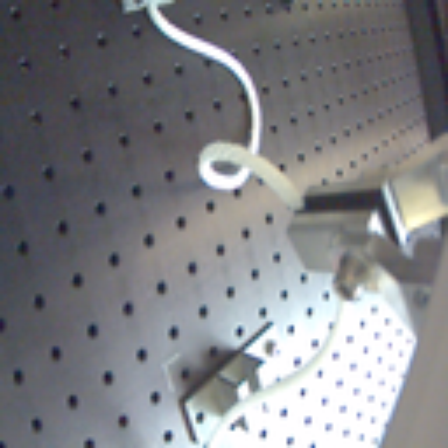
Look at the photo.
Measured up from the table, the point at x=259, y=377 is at 2.8 cm.
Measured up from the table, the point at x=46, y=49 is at 0.0 cm.
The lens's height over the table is 21.3 cm.
